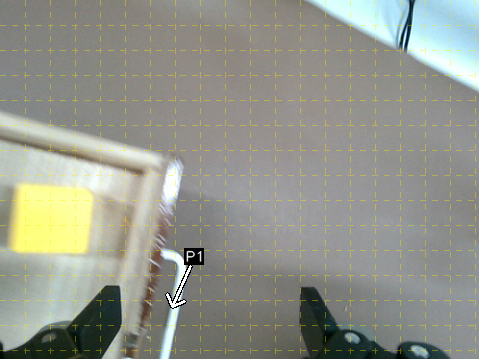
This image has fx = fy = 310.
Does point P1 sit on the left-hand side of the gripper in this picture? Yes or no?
yes

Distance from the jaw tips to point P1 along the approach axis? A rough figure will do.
23 cm

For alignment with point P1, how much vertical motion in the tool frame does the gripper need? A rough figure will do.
down: 12 cm

